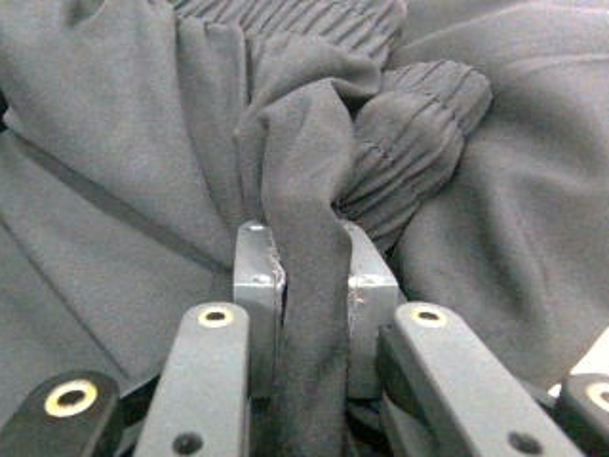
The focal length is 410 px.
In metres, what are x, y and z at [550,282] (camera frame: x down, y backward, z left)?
(0.012, -0.099, -0.055)

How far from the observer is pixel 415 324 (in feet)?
0.225

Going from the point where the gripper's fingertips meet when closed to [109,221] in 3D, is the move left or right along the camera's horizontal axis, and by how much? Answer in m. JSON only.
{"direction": "left", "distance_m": 0.057}

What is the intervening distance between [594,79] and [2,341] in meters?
0.179

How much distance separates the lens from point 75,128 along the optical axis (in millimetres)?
108

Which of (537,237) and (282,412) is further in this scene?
(537,237)

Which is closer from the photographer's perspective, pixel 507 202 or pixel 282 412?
pixel 282 412

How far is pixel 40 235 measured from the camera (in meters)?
0.121

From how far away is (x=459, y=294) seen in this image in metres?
0.099

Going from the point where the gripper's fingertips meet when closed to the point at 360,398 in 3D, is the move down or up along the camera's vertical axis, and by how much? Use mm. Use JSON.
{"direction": "down", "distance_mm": 23}

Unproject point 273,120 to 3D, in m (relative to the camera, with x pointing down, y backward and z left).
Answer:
(-0.025, -0.095, 0.007)

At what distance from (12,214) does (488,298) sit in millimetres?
141

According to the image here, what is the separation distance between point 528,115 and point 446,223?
1.63 inches

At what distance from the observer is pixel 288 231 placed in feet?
0.268

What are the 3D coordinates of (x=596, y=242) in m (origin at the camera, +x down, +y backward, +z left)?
(0.003, -0.104, -0.069)

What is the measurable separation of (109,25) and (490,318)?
0.138 meters

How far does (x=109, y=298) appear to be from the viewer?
0.108 m

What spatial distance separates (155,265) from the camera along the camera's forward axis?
0.372 ft

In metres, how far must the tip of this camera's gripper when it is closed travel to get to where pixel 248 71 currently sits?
0.056

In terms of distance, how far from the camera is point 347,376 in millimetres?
76

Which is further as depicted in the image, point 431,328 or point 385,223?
point 385,223

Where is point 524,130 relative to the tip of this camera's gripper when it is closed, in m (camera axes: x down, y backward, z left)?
(-0.035, -0.006, -0.062)

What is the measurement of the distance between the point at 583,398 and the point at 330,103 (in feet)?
0.237

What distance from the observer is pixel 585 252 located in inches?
4.10

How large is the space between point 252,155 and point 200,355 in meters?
0.054
